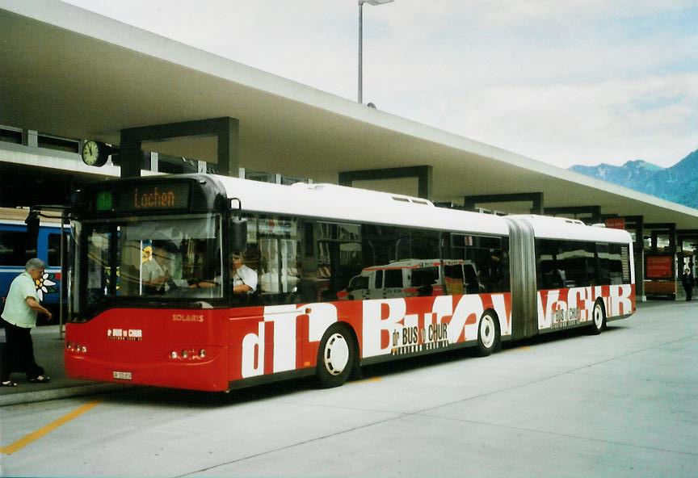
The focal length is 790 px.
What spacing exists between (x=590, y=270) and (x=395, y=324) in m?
9.71

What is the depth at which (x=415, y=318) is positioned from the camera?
13242 mm

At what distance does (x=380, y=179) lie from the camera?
24969 mm

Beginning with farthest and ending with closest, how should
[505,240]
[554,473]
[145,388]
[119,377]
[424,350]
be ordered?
[505,240]
[424,350]
[145,388]
[119,377]
[554,473]

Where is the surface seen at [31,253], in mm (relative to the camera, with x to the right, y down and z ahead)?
(-8697, 409, 21531)

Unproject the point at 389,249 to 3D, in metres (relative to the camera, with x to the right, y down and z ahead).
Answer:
(0.65, 0.17, 12.59)

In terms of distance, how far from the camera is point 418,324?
1330 centimetres

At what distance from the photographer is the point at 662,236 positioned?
7900 cm

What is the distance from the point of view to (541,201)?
105 feet

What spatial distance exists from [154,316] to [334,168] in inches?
597

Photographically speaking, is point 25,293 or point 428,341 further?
point 428,341

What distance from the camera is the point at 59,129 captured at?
18.2 metres

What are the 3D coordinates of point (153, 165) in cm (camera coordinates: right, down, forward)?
(-1002, -375, 4041)

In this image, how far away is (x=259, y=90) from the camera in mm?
13852

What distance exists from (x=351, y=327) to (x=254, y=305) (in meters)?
2.33

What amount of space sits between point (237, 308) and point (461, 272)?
6430 millimetres

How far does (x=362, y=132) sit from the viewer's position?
18.2 metres

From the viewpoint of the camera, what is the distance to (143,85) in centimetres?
1368

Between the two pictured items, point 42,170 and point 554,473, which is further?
point 42,170

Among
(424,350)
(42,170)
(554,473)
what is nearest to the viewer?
(554,473)

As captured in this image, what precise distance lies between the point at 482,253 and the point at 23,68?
9.01m

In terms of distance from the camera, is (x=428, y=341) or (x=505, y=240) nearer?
(x=428, y=341)

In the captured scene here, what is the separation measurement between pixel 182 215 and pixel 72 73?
4894mm
